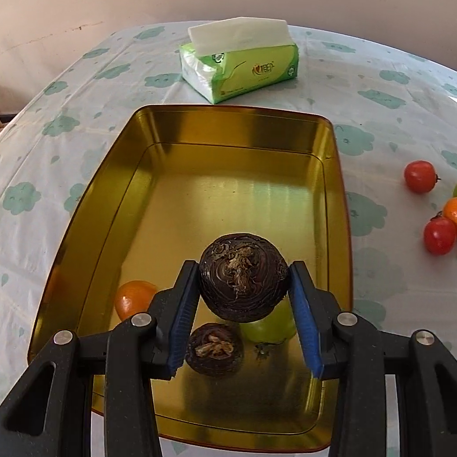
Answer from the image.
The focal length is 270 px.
Exceeds 8 centimeters in width: the dark purple round fruit at (245, 277)? No.
The dark purple round fruit at (245, 277) vs the gold tin tray, which is nearer the lens? dark purple round fruit
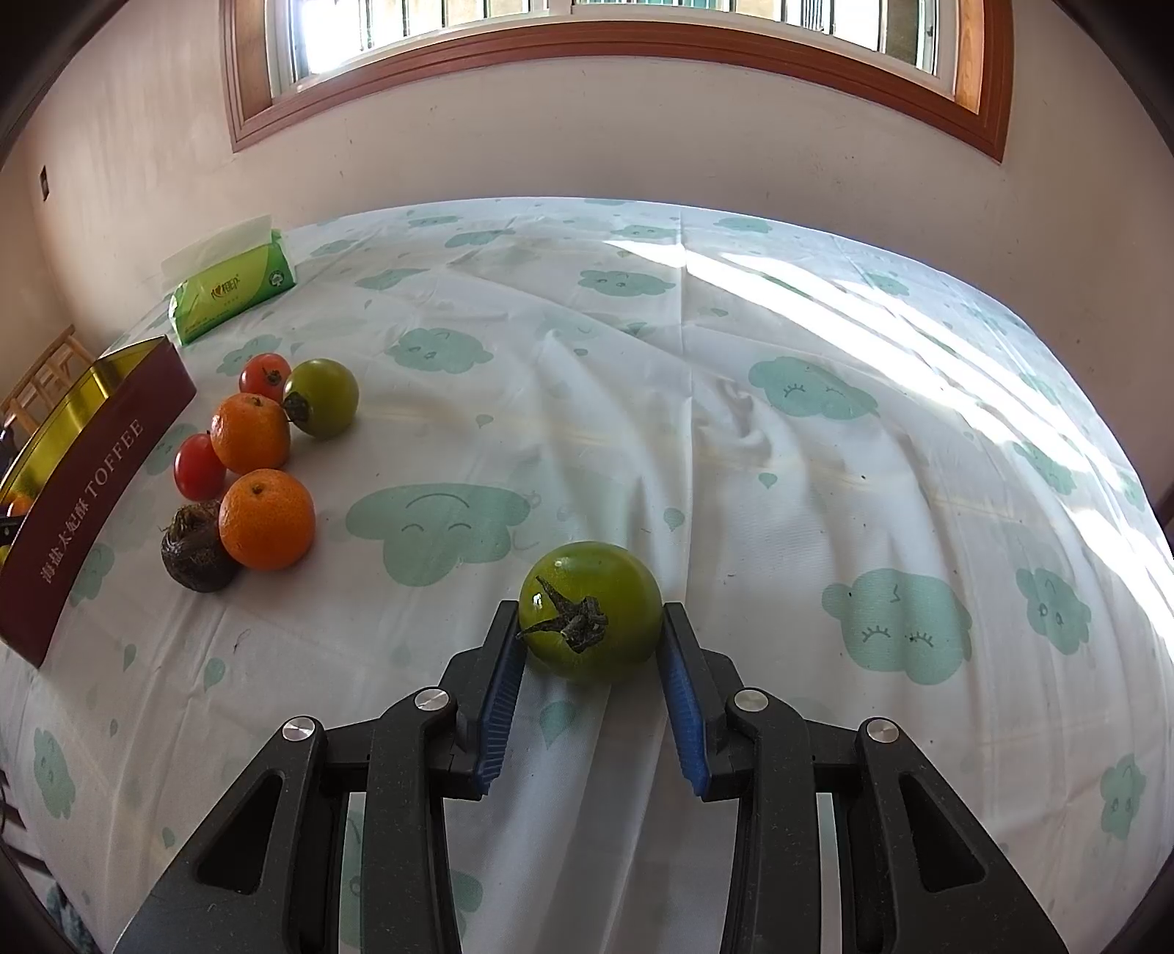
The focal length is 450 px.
Exceeds 5.7 centimeters in width: the green tomato at (593, 610)? No.
The green tissue pack vs the dark fruit at (205, 568), which is nearer the lens? dark fruit
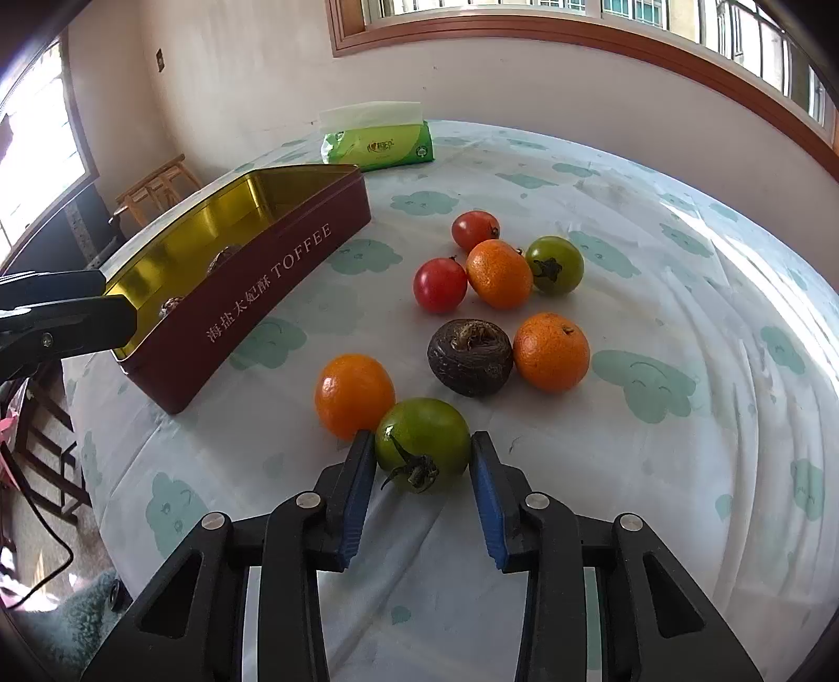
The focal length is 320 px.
The dark fruit at (470, 353) vs the green tomato at (423, 446), which is nearer the lens? green tomato
